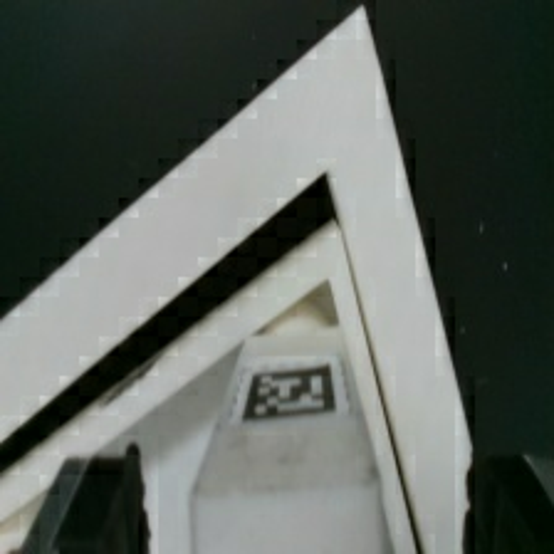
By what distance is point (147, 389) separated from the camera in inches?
4.97

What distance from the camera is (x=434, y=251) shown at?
0.146 meters

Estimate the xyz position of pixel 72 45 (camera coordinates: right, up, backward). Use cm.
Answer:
(-7.9, 4.8, -14.9)

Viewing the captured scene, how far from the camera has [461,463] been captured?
12.2cm

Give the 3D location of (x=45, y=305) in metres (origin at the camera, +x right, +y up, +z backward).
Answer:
(-0.076, -0.006, -0.128)

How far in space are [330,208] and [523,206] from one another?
0.070 m

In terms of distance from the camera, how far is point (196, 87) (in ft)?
0.483

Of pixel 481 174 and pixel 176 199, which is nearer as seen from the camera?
pixel 176 199

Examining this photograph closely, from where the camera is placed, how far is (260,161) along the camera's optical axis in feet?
0.393

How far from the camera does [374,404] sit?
12.2 centimetres

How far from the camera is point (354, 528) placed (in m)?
0.061

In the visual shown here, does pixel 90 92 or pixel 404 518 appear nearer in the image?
pixel 404 518

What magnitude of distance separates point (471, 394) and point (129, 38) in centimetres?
15.0

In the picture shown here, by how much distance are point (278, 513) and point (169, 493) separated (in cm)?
10.8

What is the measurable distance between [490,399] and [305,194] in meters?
0.083

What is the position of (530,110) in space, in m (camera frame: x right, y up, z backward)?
(0.089, 0.033, -0.140)

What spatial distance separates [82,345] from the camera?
0.420 ft

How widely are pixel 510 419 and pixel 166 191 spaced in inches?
5.26

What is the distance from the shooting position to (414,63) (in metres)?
0.141

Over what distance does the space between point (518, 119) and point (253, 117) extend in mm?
96

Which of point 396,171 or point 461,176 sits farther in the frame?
point 461,176
